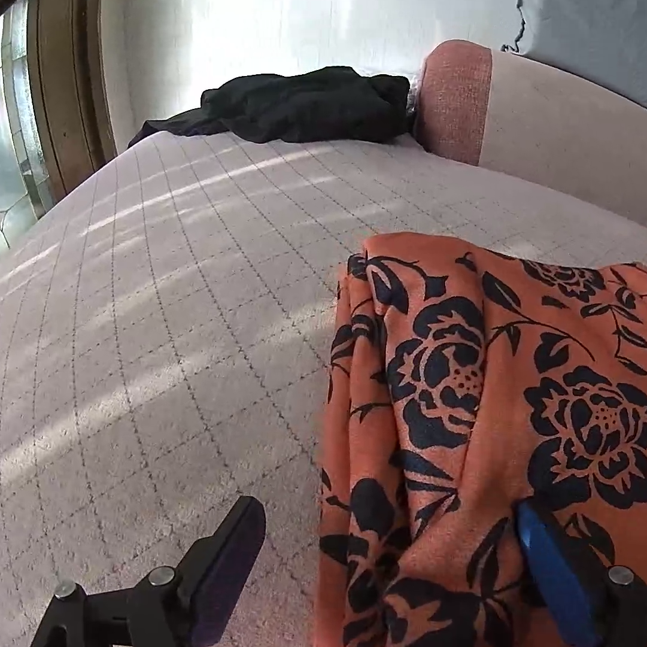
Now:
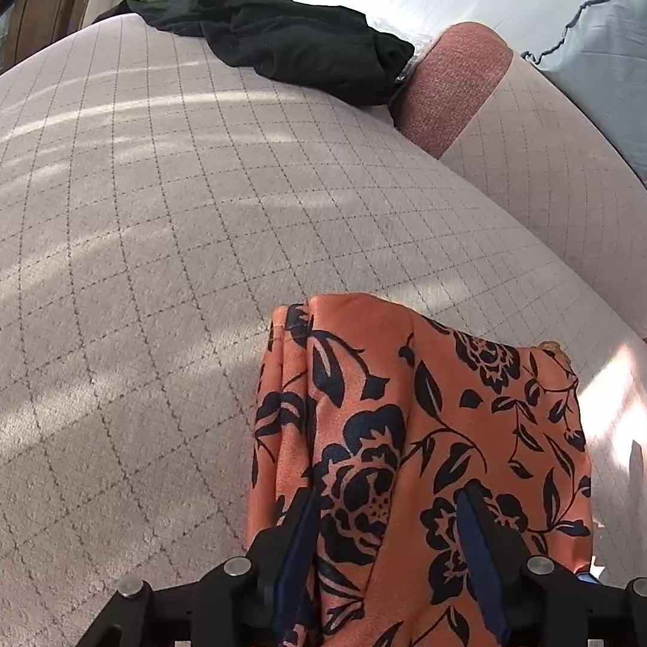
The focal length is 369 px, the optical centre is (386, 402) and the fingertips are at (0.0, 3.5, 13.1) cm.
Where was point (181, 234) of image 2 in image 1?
[251, 255]
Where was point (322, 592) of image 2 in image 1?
[408, 491]
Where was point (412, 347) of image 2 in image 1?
[471, 260]
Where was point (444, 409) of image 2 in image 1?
[524, 306]
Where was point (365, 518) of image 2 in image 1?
[451, 392]
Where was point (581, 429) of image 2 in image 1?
out of view
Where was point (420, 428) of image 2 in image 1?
[499, 317]
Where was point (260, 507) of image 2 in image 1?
[334, 420]
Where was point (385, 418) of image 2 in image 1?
[452, 305]
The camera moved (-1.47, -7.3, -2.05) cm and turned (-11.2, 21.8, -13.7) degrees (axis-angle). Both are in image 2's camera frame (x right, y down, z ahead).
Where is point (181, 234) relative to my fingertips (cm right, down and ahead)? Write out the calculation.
Match in image 1: (251, 255)
Lens distortion: large, but it has little effect on this depth
Without the rotation = (251, 255) rotated by (11.2, -21.8, 13.7) degrees = (92, 48)
Shift in y = 48 - 234 = -186 px
Pixels from centre = 48 - 402 = -354 px
Depth = (focal length · move down - pixels from centre · move ahead) / shift = (369 · (-7.3) - (-354) · (-2.05)) / (-186) = (-2693.7 - 725.7) / (-186) = -3419.4 / (-186) = 18.4 cm
Right of the camera ≈ -12.6 cm
Down from the camera ≈ -10.3 cm
From the fingertips = (right, down, depth) - fingertips = (-12.6, -10.3, 18.4) - (0.0, 3.5, 13.1) = (-12.6, -13.8, 5.3) cm
Is that point where the fingertips would close? no
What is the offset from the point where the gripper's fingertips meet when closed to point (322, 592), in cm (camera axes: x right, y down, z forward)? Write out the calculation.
Match in image 1: (408, 491)
Lens distortion: too large to triangulate
Depth ≈ 13.0 cm
Right of the camera ≈ -2.5 cm
Down from the camera ≈ 7.5 cm
From the fingertips = (right, down, depth) - fingertips = (-2.5, 7.5, 13.0) - (0.0, 3.5, 13.1) = (-2.5, 4.0, -0.1) cm
Is that point where the fingertips would close? no
